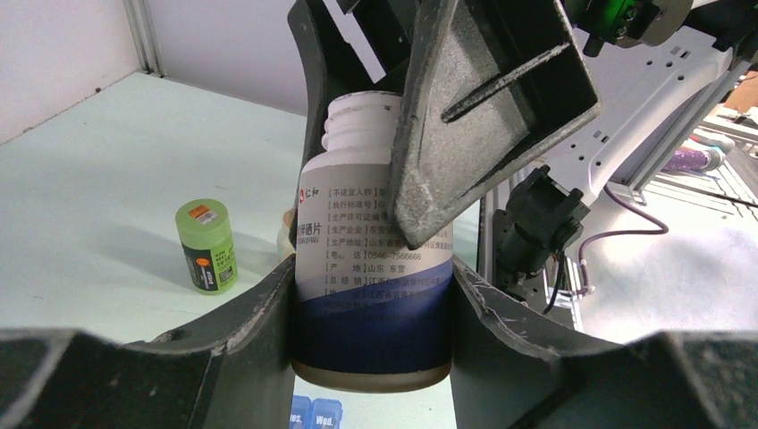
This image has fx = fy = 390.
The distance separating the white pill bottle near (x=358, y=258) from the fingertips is 0.05 m.
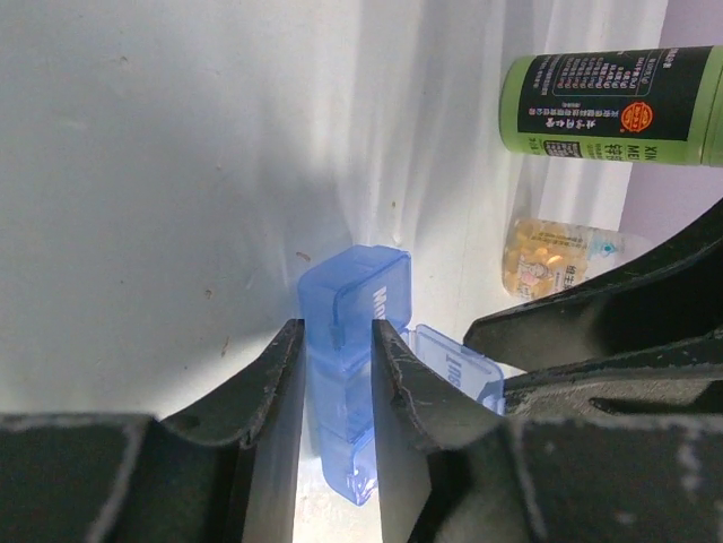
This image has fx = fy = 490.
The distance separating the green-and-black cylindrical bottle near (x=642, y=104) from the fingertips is 0.17 m.
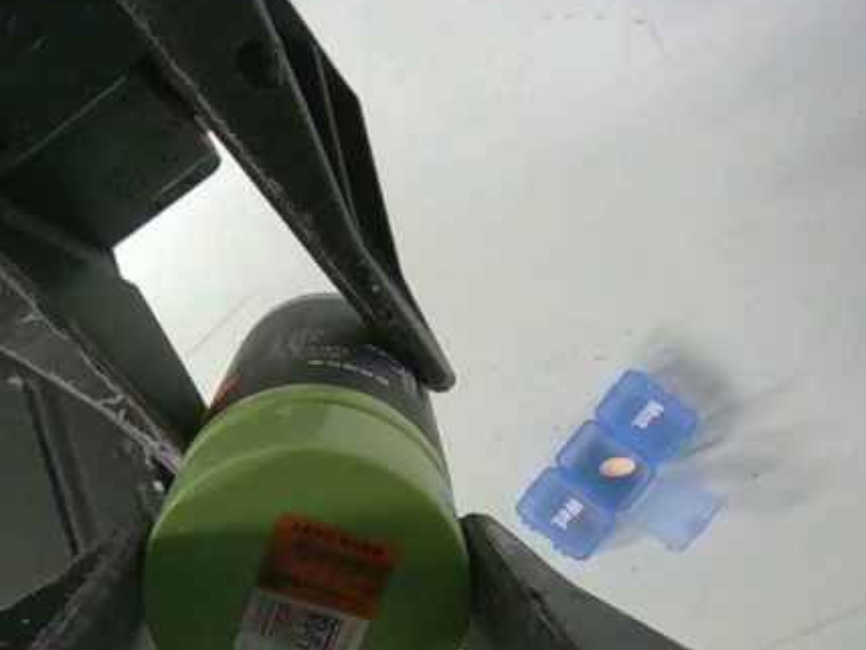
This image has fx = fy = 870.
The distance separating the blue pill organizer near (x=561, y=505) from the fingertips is 0.27 m.
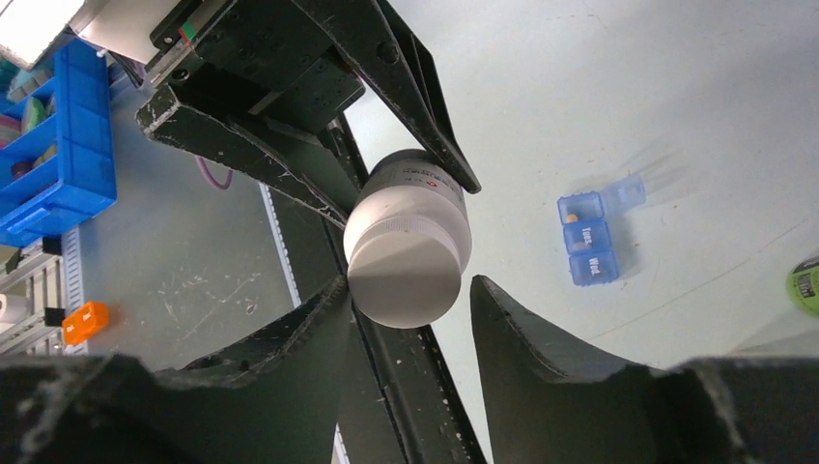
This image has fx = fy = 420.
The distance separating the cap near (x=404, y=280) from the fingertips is 0.01 m.
